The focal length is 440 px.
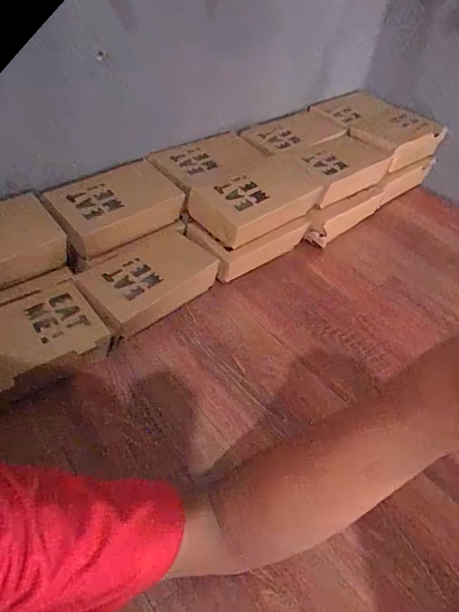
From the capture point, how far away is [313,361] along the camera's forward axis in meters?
0.519

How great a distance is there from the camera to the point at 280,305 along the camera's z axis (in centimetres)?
58.1

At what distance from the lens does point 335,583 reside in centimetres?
35.5

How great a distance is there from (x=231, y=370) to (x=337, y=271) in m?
0.240

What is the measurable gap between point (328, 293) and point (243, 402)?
213 mm

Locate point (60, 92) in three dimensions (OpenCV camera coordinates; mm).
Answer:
(-259, -328, 680)

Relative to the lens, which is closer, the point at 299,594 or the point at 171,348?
the point at 299,594

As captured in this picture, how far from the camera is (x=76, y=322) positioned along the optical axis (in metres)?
0.475

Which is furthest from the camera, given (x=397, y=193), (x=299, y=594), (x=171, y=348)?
(x=397, y=193)

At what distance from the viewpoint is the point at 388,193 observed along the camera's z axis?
0.735 meters

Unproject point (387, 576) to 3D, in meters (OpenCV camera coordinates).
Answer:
(0.129, 0.221, 0.362)

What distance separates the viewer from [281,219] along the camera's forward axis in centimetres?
57.4

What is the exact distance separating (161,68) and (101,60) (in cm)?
7.6

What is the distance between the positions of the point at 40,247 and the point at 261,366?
11.19 inches

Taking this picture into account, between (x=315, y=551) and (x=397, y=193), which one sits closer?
(x=315, y=551)

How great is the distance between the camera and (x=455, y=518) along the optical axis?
0.396m

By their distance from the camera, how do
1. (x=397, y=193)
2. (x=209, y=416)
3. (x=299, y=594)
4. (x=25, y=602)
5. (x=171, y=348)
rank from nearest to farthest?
(x=25, y=602), (x=299, y=594), (x=209, y=416), (x=171, y=348), (x=397, y=193)

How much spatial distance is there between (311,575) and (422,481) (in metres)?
0.136

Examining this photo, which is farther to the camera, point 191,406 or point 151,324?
point 151,324

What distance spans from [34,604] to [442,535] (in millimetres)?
327

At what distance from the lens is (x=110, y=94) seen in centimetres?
65.2

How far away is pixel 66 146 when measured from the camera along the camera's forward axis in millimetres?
833

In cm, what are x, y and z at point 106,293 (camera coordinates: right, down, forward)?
(-14.1, -1.5, 50.7)
